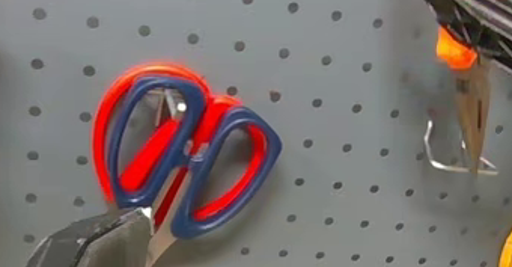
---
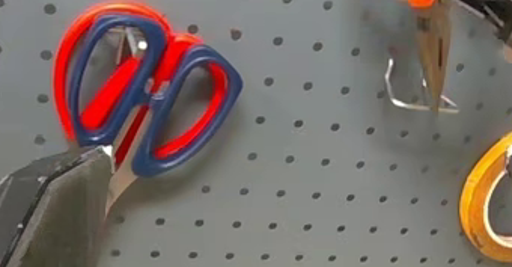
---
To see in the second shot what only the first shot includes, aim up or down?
up
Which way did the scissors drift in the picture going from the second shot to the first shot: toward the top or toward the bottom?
toward the bottom
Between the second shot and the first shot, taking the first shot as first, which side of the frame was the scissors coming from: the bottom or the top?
the bottom
